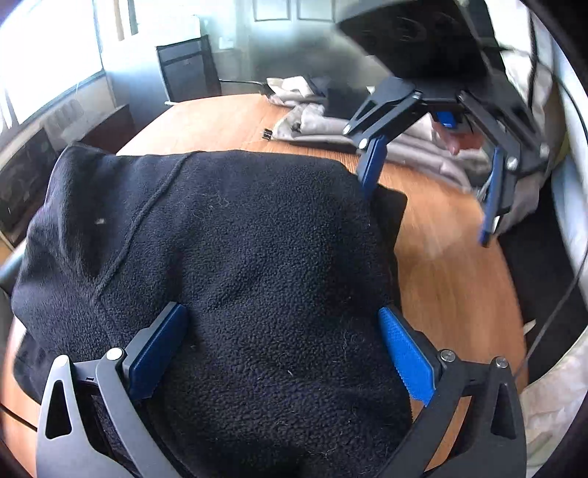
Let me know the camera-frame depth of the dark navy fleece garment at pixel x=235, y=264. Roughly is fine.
0.12m.
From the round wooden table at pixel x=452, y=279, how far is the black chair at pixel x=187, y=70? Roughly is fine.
1.63m.
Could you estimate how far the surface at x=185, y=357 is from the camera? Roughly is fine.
0.09m.
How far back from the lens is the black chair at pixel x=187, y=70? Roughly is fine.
1.03m.
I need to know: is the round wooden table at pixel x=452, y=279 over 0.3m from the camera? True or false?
False.
